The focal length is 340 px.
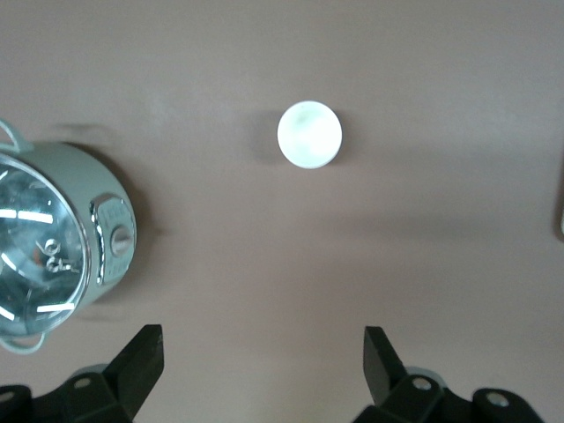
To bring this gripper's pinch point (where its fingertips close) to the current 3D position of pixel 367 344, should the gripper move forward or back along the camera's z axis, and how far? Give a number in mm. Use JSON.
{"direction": "back", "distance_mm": 18}

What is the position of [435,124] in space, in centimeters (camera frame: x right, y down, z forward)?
(21.2, -12.7, 47.7)

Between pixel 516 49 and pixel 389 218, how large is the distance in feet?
0.912

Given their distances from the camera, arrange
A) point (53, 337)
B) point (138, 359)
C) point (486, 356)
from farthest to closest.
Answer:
point (53, 337) → point (486, 356) → point (138, 359)

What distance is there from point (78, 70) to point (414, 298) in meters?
0.609

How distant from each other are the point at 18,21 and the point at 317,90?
1.418 feet

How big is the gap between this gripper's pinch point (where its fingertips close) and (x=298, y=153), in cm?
29.0

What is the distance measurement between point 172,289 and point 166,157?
215 mm

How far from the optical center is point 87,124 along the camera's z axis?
50.6cm

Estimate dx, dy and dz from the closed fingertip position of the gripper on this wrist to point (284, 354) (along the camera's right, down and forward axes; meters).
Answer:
(0.009, 0.173, 0.412)

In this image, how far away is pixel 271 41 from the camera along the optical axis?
46.6 cm

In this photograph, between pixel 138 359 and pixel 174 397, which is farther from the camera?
pixel 174 397

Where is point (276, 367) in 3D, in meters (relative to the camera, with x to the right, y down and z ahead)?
(-0.015, 0.260, 0.583)

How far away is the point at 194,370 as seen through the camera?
59.4cm

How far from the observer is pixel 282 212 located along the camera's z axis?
20.47 inches

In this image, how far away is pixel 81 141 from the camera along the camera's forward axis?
0.513 metres

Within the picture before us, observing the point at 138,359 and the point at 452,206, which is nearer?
the point at 138,359

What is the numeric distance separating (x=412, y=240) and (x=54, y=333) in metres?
0.628

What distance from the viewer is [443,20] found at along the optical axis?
0.447 metres

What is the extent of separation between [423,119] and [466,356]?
389 mm

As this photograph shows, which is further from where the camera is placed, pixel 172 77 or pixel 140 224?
pixel 140 224

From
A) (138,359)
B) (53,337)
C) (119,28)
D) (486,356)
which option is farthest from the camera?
(53,337)

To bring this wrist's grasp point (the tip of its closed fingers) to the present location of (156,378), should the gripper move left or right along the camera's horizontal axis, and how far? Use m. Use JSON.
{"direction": "left", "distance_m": 0.044}

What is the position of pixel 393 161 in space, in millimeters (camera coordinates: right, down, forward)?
(157, -77, 493)

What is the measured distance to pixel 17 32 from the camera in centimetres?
48.2

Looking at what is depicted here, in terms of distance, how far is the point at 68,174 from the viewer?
16.39 inches

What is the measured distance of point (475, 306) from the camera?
21.08 inches
